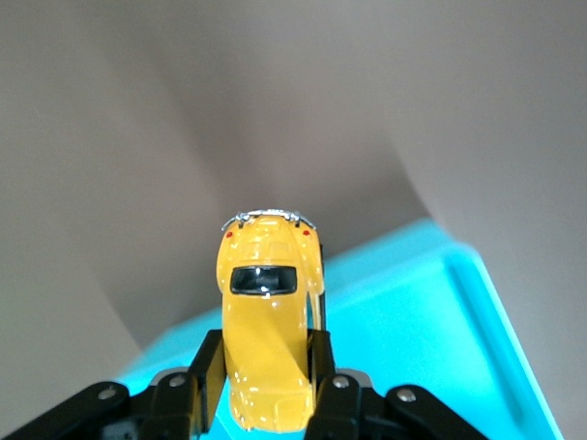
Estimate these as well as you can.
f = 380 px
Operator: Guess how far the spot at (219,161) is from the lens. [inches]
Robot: 13.3 in
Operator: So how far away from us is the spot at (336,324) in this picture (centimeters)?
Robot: 36.3 cm
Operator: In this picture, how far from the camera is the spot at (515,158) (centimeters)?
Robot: 29.5 cm
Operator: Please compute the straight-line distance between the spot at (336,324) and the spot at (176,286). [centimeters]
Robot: 16.6 cm
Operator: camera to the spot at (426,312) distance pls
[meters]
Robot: 0.343 m
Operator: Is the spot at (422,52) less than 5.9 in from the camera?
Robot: nope
